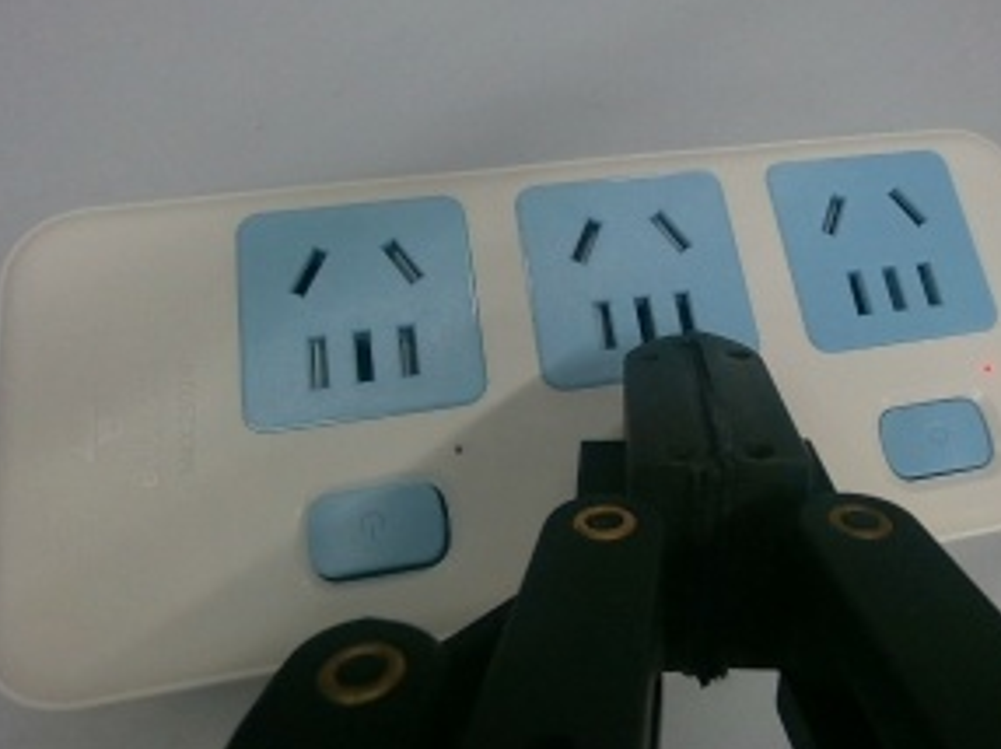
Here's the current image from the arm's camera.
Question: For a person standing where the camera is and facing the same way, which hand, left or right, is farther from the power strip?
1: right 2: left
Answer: 1

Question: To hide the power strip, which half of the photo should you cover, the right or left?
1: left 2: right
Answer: 1

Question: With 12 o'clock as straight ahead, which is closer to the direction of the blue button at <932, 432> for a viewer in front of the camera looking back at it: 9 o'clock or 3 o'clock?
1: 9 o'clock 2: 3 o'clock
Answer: 1

